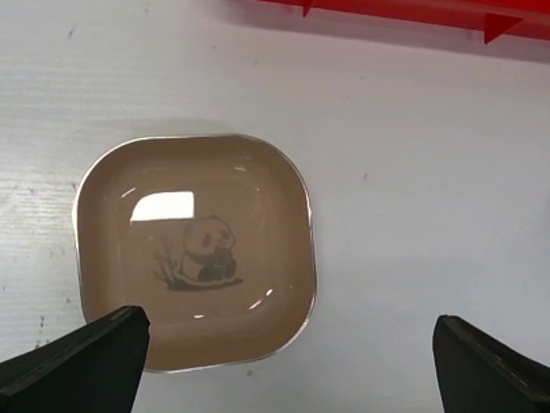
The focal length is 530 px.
1. Which way is the pinkish-beige dish at pixel column 193, row 226 from the fingertips, left or right, and how far?
7.3 cm left
2. How far does the arm still need to advance before the fingertips are even with the pinkish-beige dish at pixel column 193, row 226?
16.1 cm
